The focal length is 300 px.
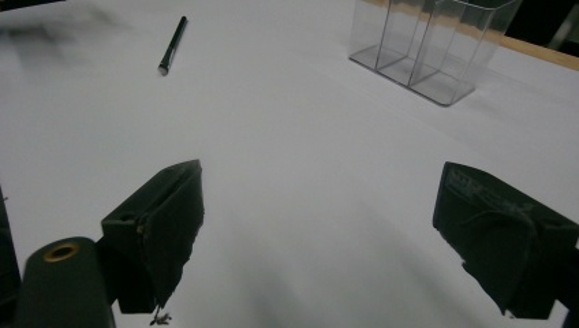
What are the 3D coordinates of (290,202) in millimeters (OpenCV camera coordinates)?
(1, 26, 198)

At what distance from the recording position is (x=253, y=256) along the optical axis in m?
0.171

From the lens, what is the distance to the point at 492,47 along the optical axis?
26.3cm

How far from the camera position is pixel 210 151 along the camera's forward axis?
23.3 cm

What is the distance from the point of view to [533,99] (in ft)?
0.935

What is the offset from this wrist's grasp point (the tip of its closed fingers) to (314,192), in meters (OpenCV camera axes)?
(0.009, 0.013, 0.092)

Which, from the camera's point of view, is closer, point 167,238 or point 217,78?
point 167,238

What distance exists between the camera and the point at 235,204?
0.197 meters

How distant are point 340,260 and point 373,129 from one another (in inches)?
4.94

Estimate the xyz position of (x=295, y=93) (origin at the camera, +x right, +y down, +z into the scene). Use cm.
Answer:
(0.6, -6.8, 28.9)

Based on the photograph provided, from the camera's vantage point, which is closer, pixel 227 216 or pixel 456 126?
pixel 227 216

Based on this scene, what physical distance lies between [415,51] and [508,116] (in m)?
0.102

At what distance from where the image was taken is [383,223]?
0.613 ft

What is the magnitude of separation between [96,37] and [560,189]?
0.503 metres

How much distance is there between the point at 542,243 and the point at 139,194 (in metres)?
0.090

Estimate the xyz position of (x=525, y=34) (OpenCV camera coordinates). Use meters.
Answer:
(1.440, -0.786, 1.798)

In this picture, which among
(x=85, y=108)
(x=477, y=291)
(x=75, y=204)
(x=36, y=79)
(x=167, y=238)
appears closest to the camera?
(x=167, y=238)

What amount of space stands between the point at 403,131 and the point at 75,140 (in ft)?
0.888

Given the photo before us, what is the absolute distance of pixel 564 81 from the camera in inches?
12.13

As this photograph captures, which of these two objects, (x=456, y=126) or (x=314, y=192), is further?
(x=456, y=126)

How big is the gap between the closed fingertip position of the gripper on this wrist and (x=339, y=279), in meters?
0.078

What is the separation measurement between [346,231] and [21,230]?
0.660 ft

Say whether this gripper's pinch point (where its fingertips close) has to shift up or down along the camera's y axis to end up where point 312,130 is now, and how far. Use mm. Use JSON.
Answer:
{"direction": "up", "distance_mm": 34}

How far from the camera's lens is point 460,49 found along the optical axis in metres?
0.241

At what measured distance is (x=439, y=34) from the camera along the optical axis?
24.8 cm

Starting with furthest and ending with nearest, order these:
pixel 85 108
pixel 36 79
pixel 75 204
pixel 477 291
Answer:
pixel 36 79
pixel 85 108
pixel 75 204
pixel 477 291

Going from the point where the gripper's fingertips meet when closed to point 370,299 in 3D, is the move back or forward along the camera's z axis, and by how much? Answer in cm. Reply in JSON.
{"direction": "forward", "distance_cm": 4.2}
